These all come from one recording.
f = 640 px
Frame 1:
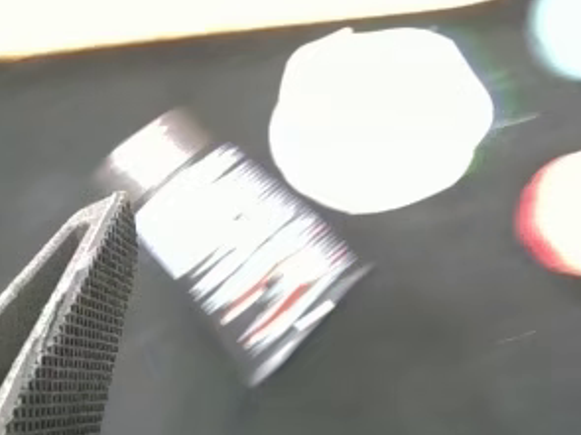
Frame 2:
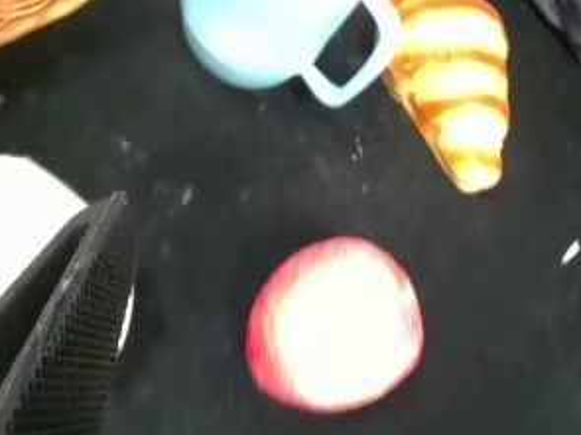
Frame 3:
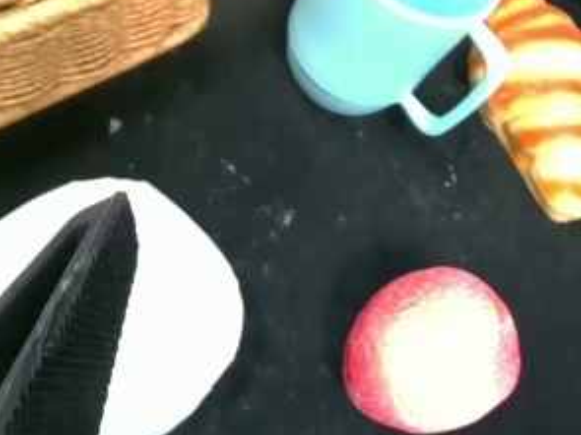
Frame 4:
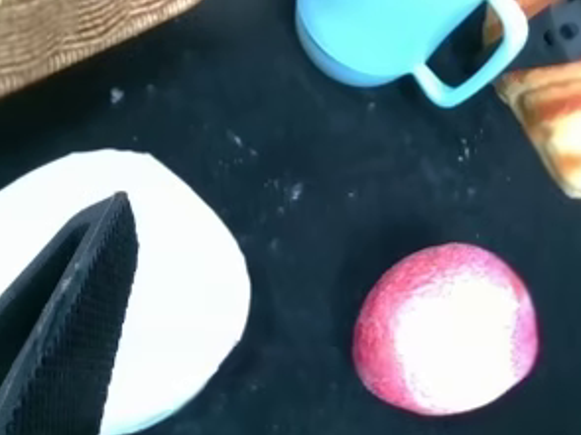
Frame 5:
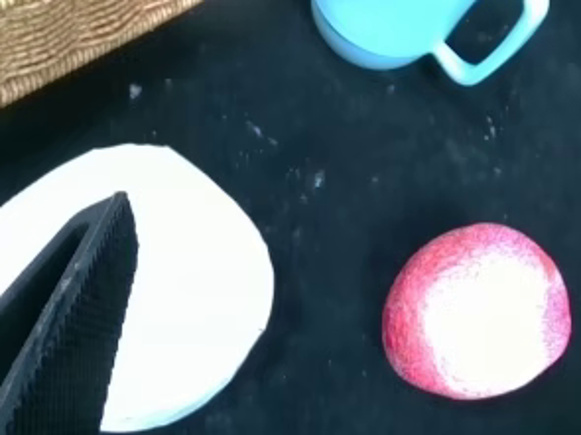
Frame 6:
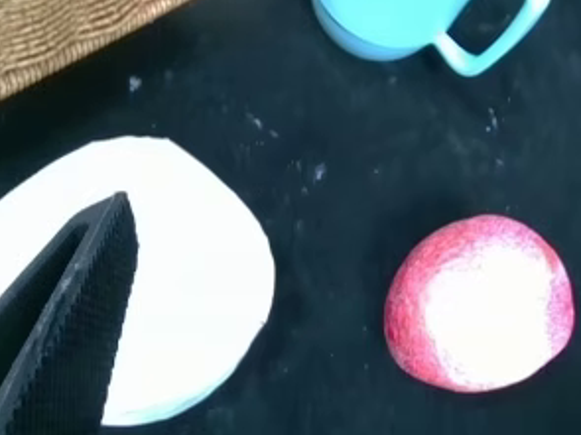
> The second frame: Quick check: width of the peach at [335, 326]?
To grasp the peach at [335, 326], the gripper must open about 7.4 cm.
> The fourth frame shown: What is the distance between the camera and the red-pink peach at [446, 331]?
The red-pink peach at [446, 331] sits 23.3 cm from the camera.
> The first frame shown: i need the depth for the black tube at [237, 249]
Measured from the camera, the black tube at [237, 249] is 33.3 cm away.
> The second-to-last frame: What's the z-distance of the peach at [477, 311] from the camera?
The camera sees the peach at [477, 311] at a depth of 22.7 cm.
